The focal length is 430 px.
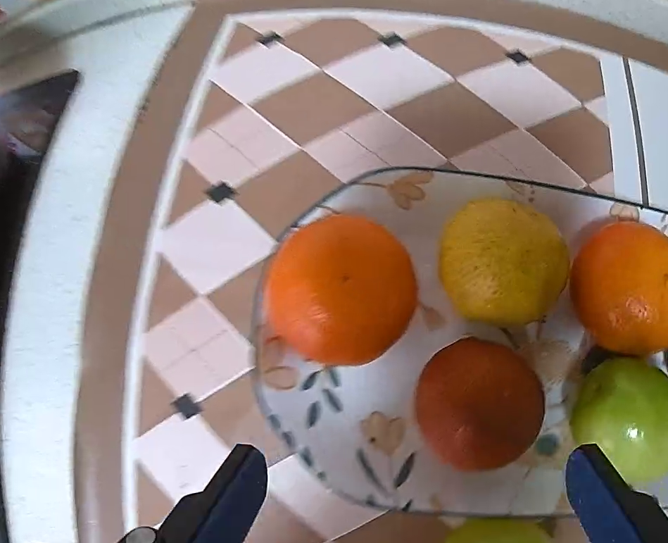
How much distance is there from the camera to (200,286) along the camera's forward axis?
234mm

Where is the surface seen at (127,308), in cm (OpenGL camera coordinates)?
(-12.5, -1.8, -23.8)

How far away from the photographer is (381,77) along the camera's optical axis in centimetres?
25.1

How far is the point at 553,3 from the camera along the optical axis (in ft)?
0.806

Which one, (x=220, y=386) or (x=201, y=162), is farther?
(x=201, y=162)

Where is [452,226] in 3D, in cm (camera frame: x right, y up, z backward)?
(4.8, 1.9, -17.2)

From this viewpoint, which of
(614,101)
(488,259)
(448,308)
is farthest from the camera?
(614,101)

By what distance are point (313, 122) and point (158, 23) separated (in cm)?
18.9

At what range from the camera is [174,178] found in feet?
0.831

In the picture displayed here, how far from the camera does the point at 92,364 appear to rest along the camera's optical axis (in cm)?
23.4

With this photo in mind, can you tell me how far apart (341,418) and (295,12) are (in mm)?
273

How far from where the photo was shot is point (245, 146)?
251 millimetres

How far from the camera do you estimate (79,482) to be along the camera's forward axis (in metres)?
0.219

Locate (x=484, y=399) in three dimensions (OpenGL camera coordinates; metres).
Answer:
(0.054, -0.046, -0.145)

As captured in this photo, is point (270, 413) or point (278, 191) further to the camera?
point (278, 191)

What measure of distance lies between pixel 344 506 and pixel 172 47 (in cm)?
33.1

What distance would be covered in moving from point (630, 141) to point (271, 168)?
0.734ft

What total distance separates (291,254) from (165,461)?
0.144 metres

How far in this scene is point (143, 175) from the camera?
258 mm

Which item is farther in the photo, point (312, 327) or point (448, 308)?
point (448, 308)

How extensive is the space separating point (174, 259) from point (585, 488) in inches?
8.99

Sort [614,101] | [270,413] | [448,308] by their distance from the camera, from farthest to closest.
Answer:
[614,101], [448,308], [270,413]

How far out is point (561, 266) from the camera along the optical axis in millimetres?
157
